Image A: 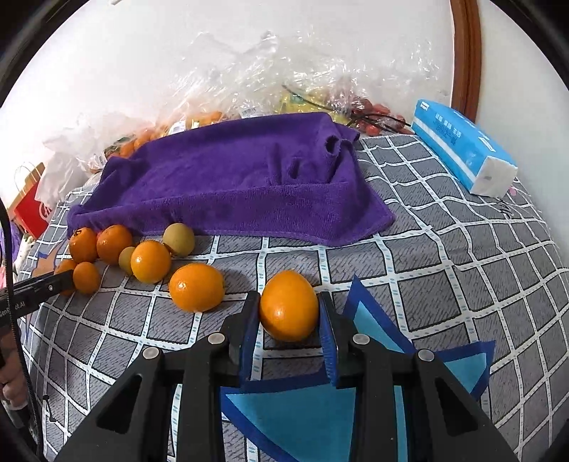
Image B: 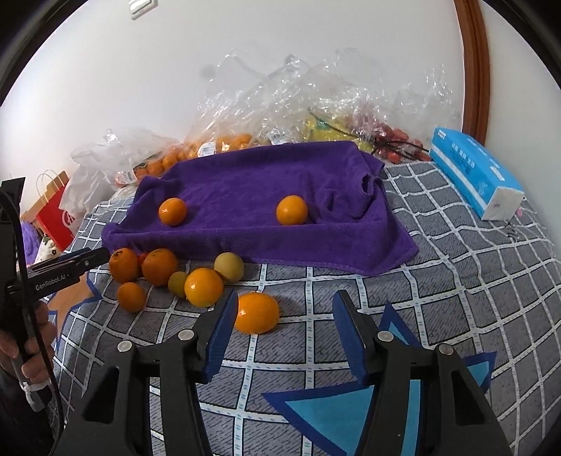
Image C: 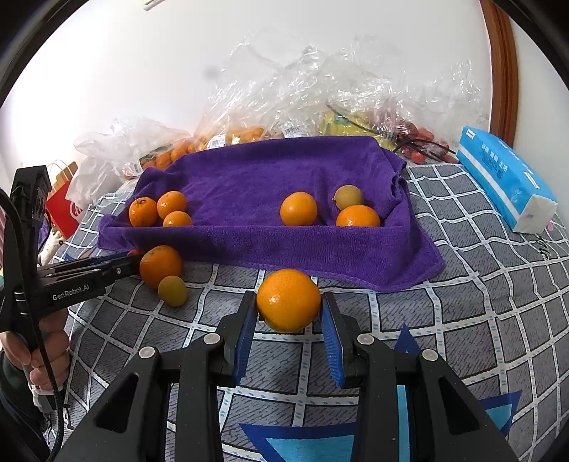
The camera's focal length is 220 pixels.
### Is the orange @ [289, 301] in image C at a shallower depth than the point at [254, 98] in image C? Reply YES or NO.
YES

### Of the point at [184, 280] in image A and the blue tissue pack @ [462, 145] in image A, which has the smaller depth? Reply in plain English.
Should be the point at [184, 280] in image A.

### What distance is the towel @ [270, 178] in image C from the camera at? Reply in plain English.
Its depth is about 280 millimeters.

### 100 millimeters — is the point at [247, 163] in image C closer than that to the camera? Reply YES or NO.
NO

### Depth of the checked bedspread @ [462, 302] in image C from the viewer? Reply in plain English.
It's roughly 109 millimeters from the lens.

